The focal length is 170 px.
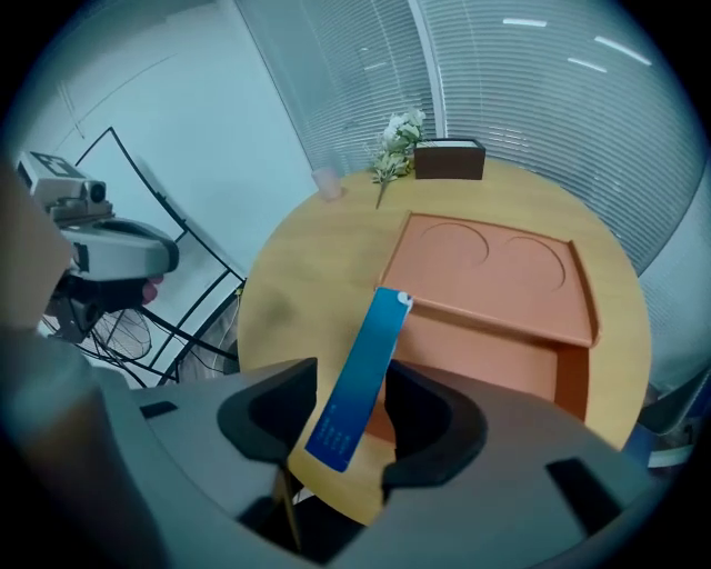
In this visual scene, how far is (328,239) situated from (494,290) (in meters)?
0.331

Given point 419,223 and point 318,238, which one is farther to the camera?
point 318,238

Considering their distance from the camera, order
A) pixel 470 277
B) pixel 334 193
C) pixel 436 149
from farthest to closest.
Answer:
pixel 334 193, pixel 436 149, pixel 470 277

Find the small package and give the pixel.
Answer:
(364,362)

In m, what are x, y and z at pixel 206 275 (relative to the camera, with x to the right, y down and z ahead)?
(-1.289, -0.051, 1.172)

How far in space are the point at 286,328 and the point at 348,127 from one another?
44.59 inches

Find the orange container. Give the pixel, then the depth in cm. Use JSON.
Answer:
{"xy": [496, 277], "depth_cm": 14.8}

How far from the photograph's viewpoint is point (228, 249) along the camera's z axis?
49.83 inches

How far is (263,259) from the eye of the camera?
416mm

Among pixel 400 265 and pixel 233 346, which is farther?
pixel 233 346

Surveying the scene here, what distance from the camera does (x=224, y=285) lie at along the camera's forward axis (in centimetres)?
139.4

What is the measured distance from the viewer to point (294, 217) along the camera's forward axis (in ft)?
1.690

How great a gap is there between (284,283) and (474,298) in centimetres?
32.0

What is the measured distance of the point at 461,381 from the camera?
5.7 cm

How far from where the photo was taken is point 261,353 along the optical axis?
0.244 m

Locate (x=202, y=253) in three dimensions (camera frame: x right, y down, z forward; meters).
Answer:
(-1.243, -0.221, 1.084)

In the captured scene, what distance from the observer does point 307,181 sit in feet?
4.626

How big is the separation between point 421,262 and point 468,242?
0.069m

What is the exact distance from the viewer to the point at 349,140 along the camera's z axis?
873 millimetres
